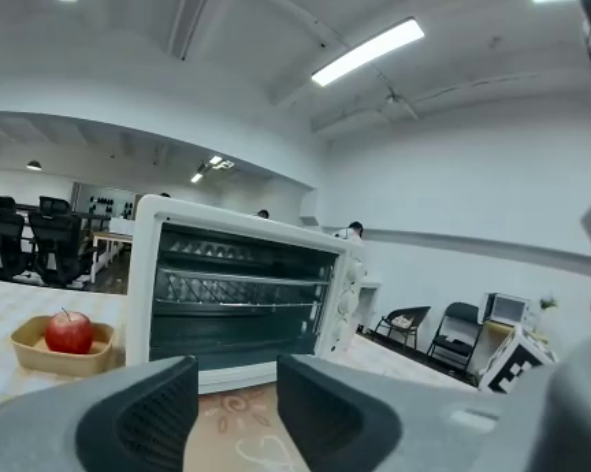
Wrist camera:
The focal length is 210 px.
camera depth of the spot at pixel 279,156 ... 3.28 metres
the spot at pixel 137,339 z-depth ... 0.19 metres
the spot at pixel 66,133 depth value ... 2.53 metres
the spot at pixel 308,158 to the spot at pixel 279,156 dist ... 0.62 metres
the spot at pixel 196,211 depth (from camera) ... 0.23 metres
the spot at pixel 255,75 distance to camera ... 2.71 metres
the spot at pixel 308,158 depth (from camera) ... 3.66 metres
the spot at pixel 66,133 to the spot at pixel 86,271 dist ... 4.02 metres
